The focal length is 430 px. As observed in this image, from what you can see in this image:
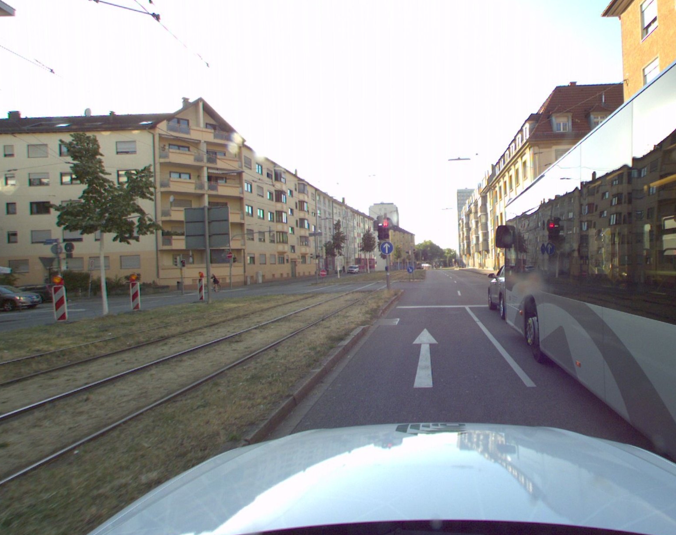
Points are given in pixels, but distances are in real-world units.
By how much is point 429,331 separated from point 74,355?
7.16 metres

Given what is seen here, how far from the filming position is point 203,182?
4647cm

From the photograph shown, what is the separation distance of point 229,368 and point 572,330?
5.02 metres

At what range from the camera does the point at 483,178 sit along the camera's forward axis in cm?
6365

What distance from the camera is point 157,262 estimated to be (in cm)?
4589

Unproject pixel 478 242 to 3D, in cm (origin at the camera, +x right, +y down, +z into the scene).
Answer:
(2478, -434, 7135)

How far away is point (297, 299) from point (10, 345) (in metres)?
11.8

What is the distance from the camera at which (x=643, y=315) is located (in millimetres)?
2672

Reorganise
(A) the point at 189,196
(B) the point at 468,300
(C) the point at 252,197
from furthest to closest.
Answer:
(C) the point at 252,197
(A) the point at 189,196
(B) the point at 468,300

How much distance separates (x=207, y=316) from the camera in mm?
15432

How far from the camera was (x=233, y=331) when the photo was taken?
462 inches

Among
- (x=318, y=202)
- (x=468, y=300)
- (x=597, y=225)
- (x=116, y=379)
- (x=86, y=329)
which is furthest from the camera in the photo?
(x=318, y=202)

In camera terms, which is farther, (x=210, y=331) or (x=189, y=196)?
(x=189, y=196)

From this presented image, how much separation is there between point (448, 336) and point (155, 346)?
621 centimetres

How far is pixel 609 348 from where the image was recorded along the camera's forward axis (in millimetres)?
3297

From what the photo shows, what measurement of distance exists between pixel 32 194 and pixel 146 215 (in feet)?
131

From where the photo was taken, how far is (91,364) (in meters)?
8.48

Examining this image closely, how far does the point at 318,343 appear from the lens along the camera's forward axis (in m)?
8.26

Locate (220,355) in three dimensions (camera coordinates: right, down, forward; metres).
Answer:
(-2.00, 1.55, 8.24)

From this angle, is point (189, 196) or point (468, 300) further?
point (189, 196)

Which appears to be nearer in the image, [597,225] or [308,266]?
[597,225]

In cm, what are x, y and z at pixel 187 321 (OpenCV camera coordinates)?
(-438, 162, 1425)

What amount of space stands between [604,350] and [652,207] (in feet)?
6.33
